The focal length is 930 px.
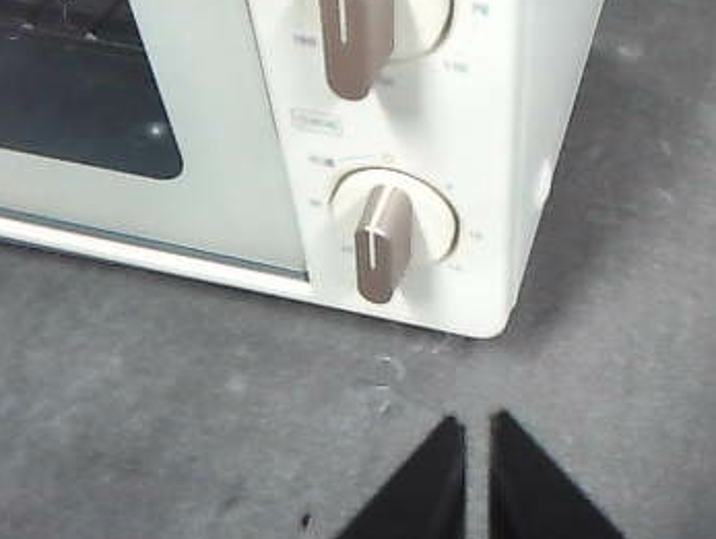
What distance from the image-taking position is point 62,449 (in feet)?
1.03

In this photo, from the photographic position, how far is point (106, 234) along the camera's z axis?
0.32 meters

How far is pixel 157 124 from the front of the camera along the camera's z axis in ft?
0.87

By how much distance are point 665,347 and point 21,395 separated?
21.6 cm

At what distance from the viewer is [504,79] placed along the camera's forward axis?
8.19 inches

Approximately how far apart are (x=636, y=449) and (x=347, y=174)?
0.13 meters

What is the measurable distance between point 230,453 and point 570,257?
0.14m

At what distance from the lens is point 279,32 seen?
0.718ft

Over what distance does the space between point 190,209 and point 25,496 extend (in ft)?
0.33

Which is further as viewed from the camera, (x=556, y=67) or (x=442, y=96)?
(x=556, y=67)

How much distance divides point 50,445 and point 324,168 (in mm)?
136

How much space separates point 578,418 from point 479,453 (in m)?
0.04

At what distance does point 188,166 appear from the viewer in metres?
0.28

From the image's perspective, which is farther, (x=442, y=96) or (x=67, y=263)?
(x=67, y=263)

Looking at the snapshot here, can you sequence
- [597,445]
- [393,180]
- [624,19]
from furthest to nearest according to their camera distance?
[624,19] → [597,445] → [393,180]

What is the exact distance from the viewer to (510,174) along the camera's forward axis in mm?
233

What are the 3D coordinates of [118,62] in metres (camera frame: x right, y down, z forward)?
(-0.062, -0.054, 0.251)

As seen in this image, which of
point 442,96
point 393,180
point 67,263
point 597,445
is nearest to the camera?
point 442,96

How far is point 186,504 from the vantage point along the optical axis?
0.30 meters

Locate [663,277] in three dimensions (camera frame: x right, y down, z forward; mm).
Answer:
(112, 3, 332)

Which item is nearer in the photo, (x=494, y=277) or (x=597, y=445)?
(x=494, y=277)

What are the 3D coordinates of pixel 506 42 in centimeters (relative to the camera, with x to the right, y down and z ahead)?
(3.2, -5.0, 19.9)

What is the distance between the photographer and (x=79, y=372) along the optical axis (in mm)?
330
